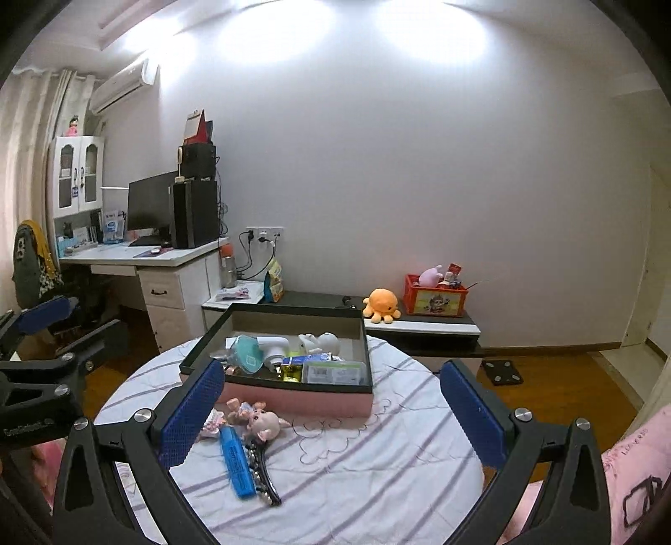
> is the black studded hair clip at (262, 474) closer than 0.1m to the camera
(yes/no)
No
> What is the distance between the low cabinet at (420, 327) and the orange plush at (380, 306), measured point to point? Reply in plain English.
Estimated: 0.22m.
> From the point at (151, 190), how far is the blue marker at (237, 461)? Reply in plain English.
Approximately 1.74m.
